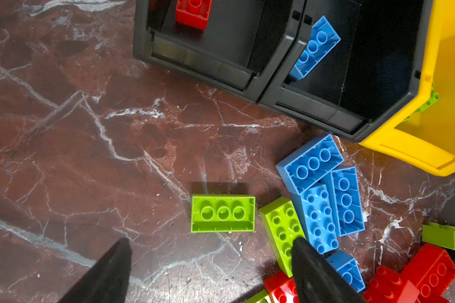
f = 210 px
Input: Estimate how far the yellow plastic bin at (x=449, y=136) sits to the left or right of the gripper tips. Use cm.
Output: right by 26.9
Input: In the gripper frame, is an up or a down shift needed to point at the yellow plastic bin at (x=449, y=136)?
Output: down
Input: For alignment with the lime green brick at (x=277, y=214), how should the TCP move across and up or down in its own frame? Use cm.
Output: right by 6.6; down by 8.0
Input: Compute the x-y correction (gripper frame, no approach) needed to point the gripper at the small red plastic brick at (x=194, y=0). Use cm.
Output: left by 1.6; up by 9.9
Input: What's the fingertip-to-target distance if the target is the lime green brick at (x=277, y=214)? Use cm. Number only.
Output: 13.9
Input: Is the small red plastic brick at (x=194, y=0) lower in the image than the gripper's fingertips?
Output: no
